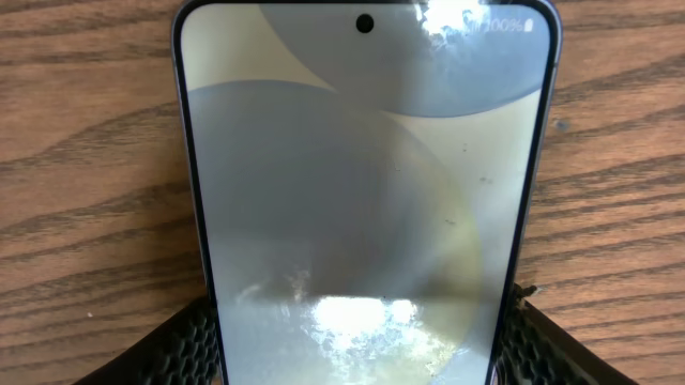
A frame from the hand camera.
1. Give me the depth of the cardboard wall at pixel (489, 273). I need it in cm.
Can't see any cardboard wall
2. How far away does the phone at pixel (364, 160) sit from the point where this was shot? I need it in cm.
About 7.3 cm
3. Say how far the point at (35, 60) is from the point at (668, 52). I need it in cm.
About 13.8 cm
4. Can you tell how far the point at (404, 180) is from the camera? I need it in cm.
About 7.4 cm
